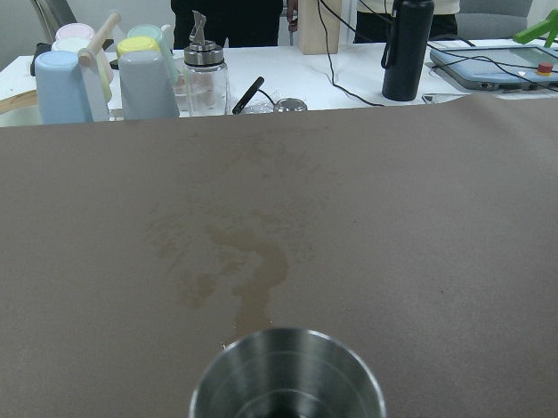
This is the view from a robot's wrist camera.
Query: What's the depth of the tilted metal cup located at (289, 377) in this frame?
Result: about 19.7 cm
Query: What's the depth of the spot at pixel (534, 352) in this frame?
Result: about 24.9 cm
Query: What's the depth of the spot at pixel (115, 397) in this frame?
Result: about 22.3 cm
